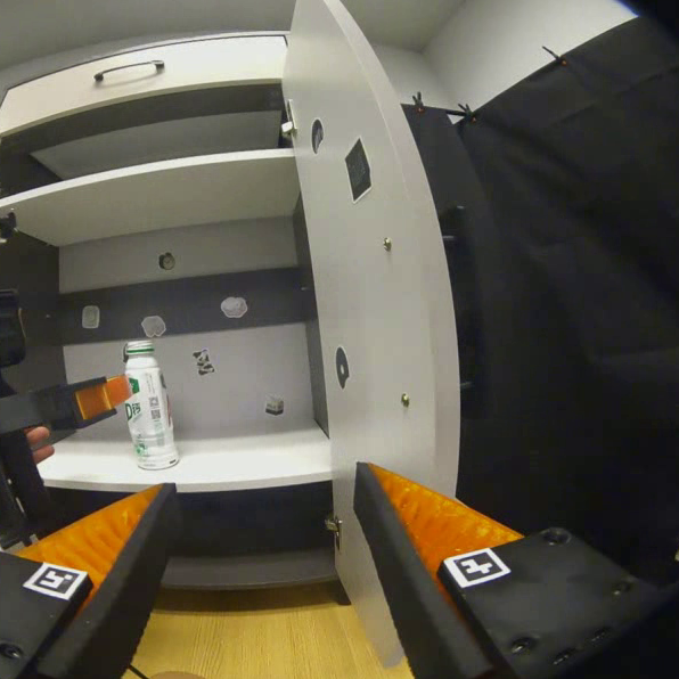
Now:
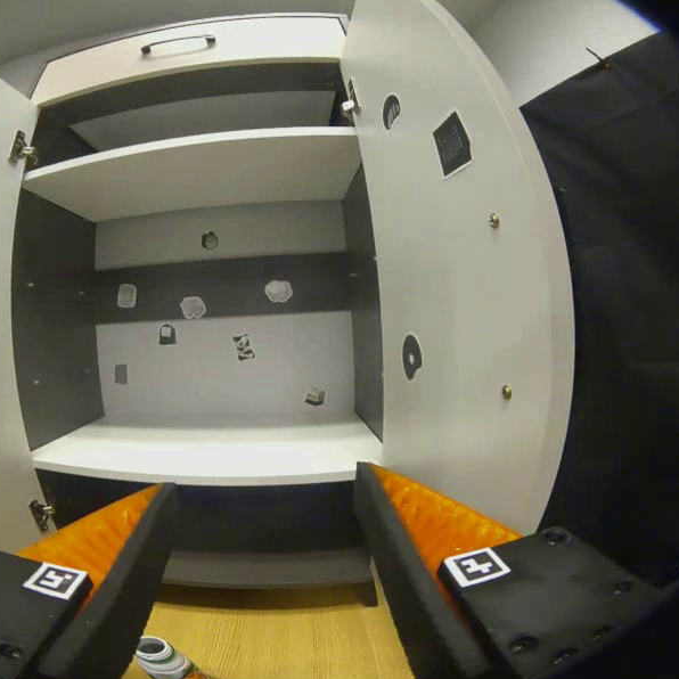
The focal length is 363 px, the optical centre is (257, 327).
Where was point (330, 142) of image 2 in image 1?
[271, 164]
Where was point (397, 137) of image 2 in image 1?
[321, 160]
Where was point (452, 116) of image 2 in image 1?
[358, 144]
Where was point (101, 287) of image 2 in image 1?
[66, 310]
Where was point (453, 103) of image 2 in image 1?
[359, 130]
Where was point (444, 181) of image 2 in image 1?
[353, 205]
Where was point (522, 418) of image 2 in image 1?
[417, 424]
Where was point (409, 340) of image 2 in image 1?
[339, 352]
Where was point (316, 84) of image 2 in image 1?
[262, 105]
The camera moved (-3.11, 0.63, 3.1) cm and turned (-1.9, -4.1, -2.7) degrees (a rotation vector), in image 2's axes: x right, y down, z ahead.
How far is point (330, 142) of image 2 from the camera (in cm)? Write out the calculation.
Same point in image 1: (271, 164)
Lens distortion: too large to triangulate
Estimated depth: about 38.7 cm
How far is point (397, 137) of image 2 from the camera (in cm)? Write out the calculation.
Same point in image 1: (321, 160)
Lens distortion: too large to triangulate
Estimated depth: about 25.7 cm
